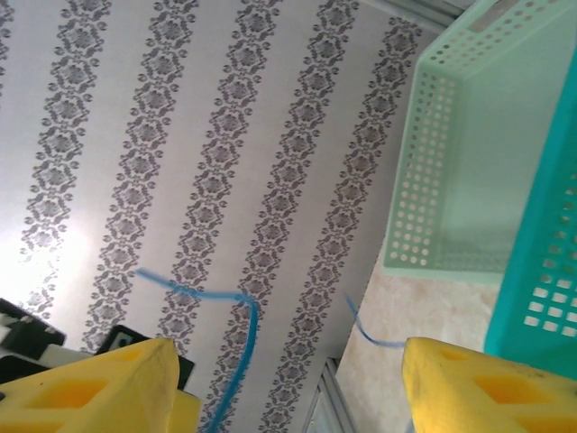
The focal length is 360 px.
(1) Lateral offset, tool tip to the teal basket @ <534, 322>? Roughly is fine.
Solution: Right: 17 centimetres
(2) Tell me the distance between the camera and the teal basket @ <534, 322>. Roughly is fine.
Solution: 25 centimetres
